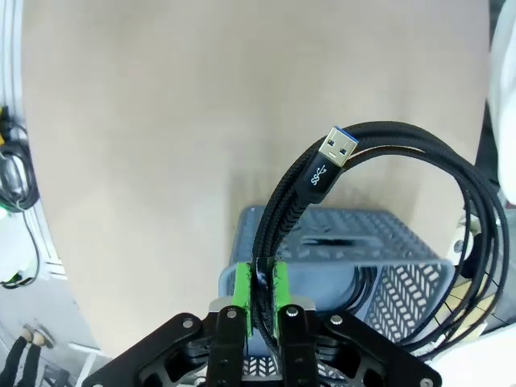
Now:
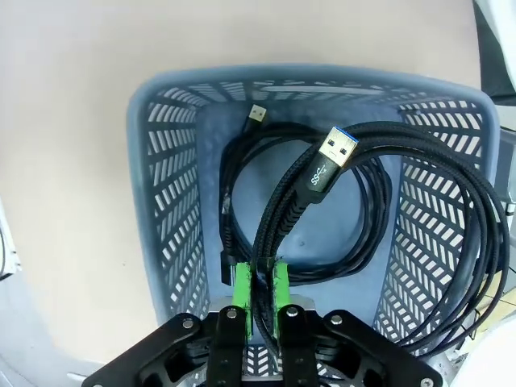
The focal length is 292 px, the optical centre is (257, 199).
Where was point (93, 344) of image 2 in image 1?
hidden
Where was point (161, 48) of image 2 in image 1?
[212, 158]
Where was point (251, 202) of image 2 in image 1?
hidden
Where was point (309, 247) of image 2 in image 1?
[312, 300]
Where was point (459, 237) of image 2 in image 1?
[413, 324]
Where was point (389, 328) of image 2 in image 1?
hidden
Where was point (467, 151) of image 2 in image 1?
[429, 278]
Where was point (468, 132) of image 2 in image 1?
[434, 268]
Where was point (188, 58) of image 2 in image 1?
[235, 169]
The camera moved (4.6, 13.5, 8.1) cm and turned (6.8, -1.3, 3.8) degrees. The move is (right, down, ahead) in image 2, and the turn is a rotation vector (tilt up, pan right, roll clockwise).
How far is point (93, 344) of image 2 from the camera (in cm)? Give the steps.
Same point in image 1: hidden, so can't triangulate
Depth by eye ~ 34.0 cm
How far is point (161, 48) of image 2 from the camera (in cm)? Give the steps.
Same point in image 1: (212, 158)
Lens distortion: too large to triangulate
Depth by eye ~ 23.6 cm
